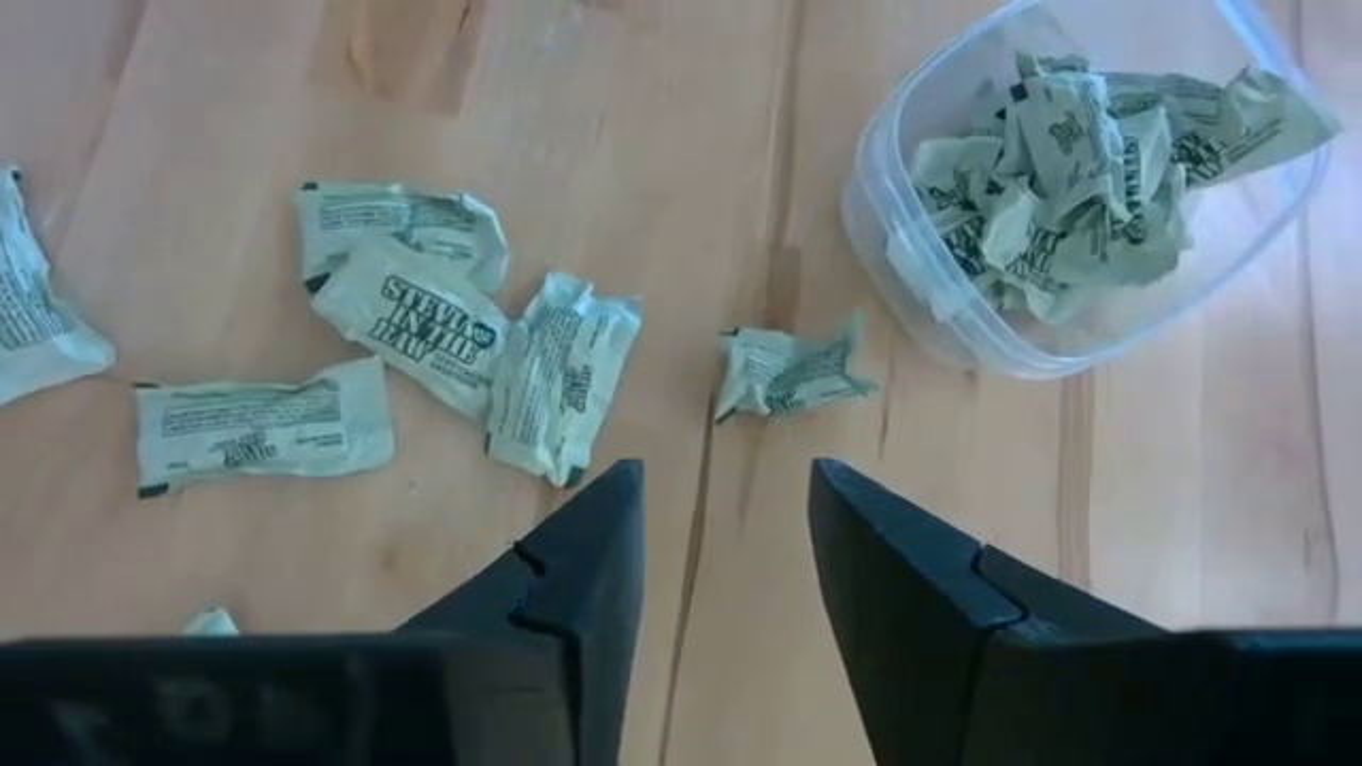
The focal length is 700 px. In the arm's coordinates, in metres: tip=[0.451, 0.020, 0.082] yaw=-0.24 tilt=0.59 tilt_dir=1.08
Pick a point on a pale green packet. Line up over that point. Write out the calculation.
Pale green packet: at (220, 428)
Where the gripper would land: (661, 511)
Offset right in the image ≈ -0.111 m
Offset up in the image ≈ 0.019 m
Image right, in the arm's axes = (cos(yaw), sin(yaw)) = (cos(-0.24), sin(-0.24)) = (0.971, -0.238)
Image up, in the arm's axes = (-sin(yaw), cos(yaw)) = (0.238, 0.971)
Move = offset right · image right + offset up · image up = -0.111 · (0.971, -0.238) + 0.019 · (0.238, 0.971) = (-0.103, 0.045) m
Goal = tip + move = (0.451, 0.020) + (-0.103, 0.045) = (0.348, 0.065) m
Length of the move = √((-0.103)² + 0.045²) = 0.112 m
Lined up before the move (within 0.02 m)? 0.112 ≥ 0.02, so no
